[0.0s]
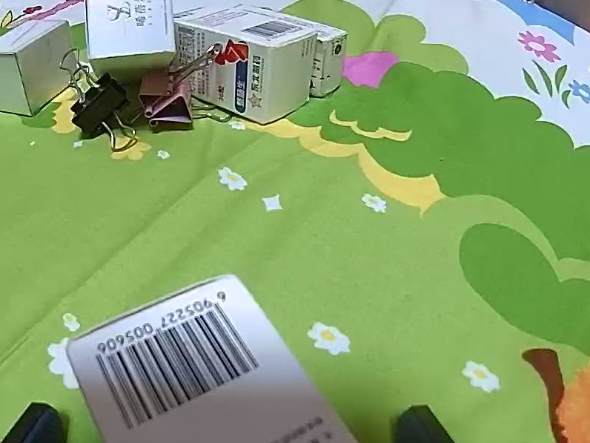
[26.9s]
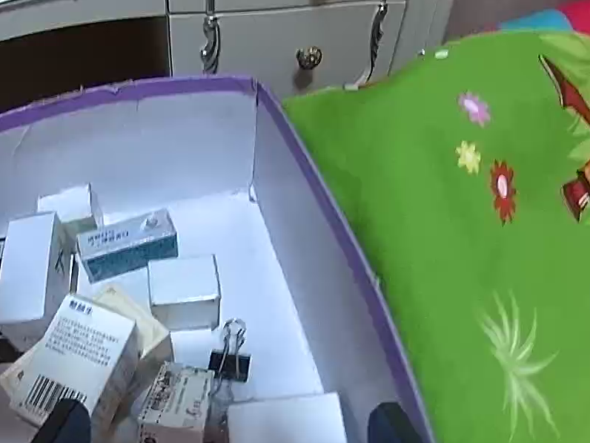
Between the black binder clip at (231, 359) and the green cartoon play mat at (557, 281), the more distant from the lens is the black binder clip.
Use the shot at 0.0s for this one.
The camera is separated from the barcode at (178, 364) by 83 mm.
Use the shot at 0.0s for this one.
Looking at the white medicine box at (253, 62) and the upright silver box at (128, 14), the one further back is the white medicine box.
